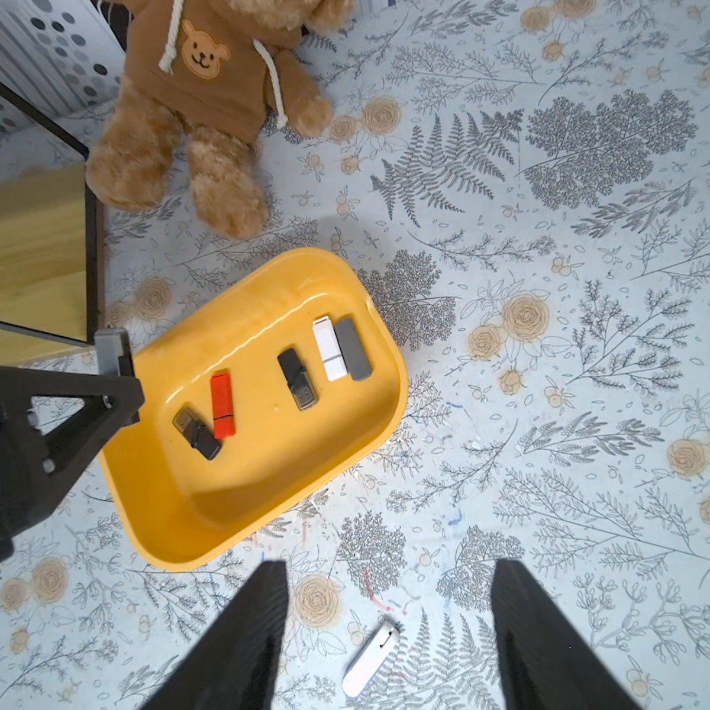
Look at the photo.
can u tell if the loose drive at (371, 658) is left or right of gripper Left, that's it.
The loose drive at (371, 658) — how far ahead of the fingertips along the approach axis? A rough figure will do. Around 5 in forward.
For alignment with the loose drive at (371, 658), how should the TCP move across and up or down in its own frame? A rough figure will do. The gripper should go 1 in left and 10 in down.
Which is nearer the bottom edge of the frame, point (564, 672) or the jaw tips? Point (564, 672) is nearer the bottom of the frame than the jaw tips.
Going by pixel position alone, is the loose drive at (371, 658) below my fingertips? Yes.
